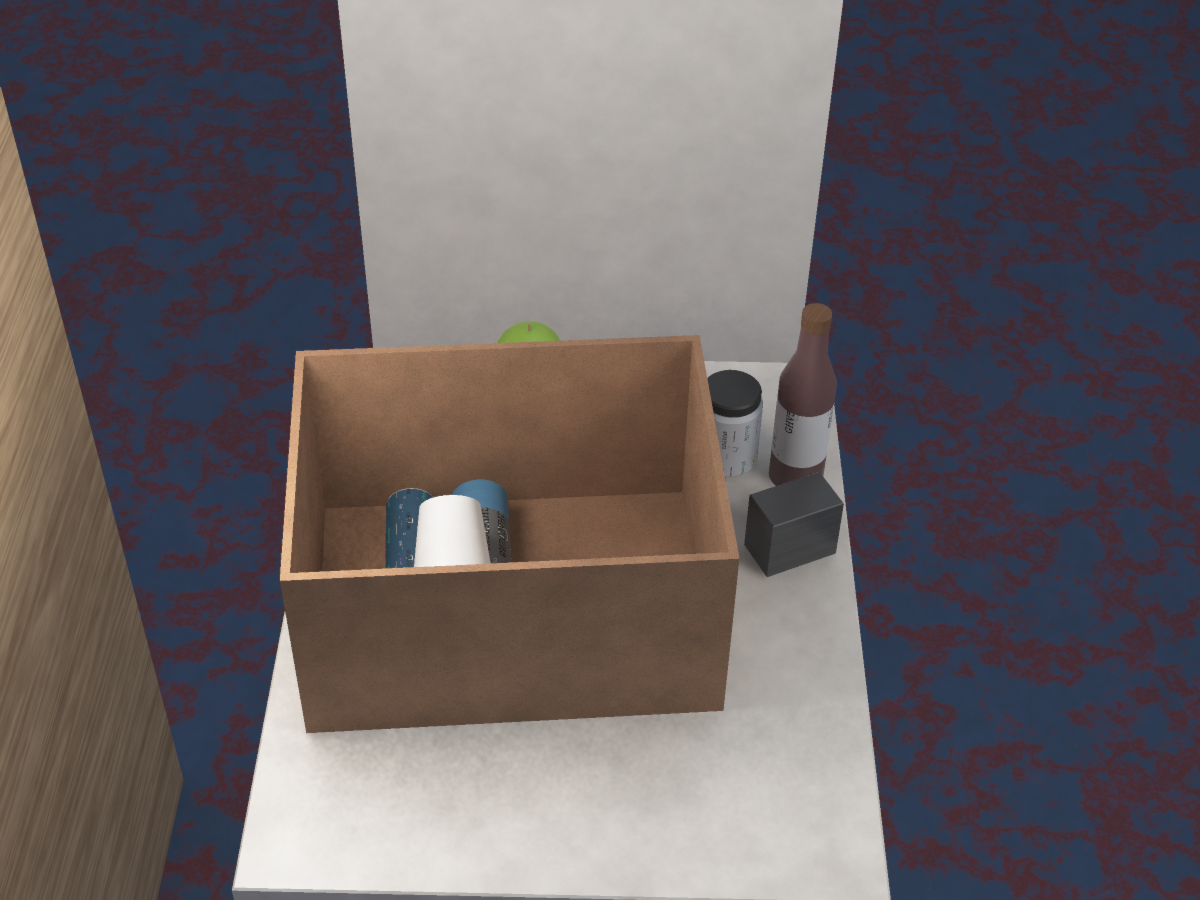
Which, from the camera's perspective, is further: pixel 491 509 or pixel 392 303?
pixel 392 303

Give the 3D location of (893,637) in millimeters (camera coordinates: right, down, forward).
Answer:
(488, 312, 2911)

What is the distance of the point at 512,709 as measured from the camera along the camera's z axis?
1663 mm

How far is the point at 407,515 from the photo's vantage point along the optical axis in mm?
1792

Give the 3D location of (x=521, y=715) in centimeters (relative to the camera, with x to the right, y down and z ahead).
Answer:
(-7.5, 25.4, 167.1)

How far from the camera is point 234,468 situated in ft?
10.399

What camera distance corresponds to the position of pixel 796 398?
180.6 cm

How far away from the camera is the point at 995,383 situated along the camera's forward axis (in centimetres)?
336.2

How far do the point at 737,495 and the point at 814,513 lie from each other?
0.142 m

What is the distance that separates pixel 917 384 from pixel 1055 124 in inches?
38.71

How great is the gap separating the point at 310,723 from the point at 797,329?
1.050m

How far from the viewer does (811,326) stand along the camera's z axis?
1.754 meters

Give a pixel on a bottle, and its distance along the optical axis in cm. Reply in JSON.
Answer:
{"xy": [804, 402], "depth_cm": 180.5}

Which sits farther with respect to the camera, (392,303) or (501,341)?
(392,303)

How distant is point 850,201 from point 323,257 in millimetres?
1130

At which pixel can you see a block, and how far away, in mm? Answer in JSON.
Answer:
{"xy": [793, 524], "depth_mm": 1770}

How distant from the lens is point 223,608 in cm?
293.5

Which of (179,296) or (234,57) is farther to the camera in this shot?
(234,57)

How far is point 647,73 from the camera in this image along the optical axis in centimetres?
215.5
